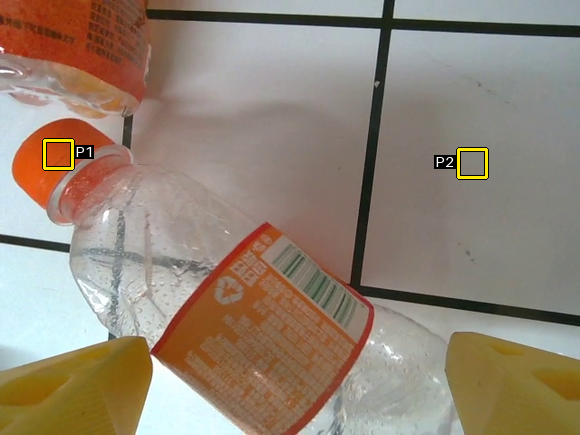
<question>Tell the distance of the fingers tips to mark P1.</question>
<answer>8.8 cm</answer>
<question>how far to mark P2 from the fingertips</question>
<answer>9.2 cm</answer>
